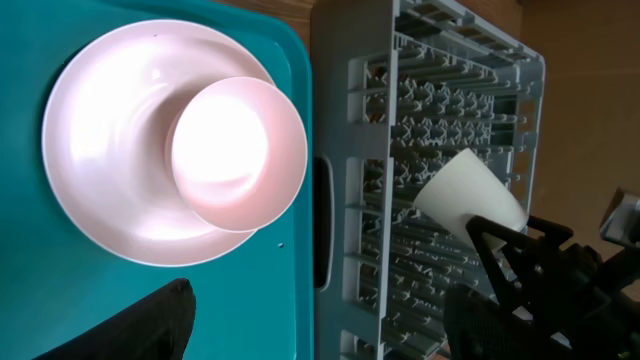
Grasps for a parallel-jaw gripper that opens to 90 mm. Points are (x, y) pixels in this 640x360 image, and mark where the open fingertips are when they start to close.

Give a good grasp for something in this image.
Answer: [[176, 224], [215, 191]]

